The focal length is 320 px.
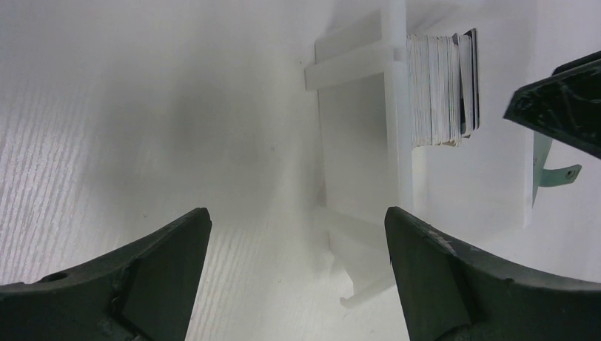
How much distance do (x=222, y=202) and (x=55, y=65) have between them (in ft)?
0.336

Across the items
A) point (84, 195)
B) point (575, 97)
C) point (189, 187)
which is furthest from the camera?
point (189, 187)

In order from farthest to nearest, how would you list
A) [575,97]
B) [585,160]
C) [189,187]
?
[585,160], [189,187], [575,97]

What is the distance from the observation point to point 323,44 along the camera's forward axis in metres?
0.205

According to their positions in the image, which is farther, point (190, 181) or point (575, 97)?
point (190, 181)

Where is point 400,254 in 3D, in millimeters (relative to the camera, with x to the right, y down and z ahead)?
(40, 34, 127)

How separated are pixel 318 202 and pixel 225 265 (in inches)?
2.87

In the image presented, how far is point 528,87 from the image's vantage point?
0.379 ft

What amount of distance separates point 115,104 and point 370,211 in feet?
0.467

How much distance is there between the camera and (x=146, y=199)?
0.166m

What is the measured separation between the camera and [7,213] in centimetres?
14.0

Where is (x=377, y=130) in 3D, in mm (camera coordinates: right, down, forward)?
(38, -20, 159)

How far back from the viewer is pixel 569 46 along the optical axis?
366 millimetres

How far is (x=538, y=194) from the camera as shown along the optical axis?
360 mm

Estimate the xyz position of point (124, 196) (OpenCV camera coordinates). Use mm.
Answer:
(-89, 13, 161)

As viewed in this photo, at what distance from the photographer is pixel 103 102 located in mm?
154

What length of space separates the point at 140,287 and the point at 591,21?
0.538 metres

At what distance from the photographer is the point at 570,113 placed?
107 mm

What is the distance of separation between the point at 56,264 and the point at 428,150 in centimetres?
25.8

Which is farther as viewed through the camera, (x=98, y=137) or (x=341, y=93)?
(x=341, y=93)

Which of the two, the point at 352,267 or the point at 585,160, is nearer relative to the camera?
the point at 352,267

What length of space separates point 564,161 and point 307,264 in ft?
1.194

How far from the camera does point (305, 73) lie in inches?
8.09
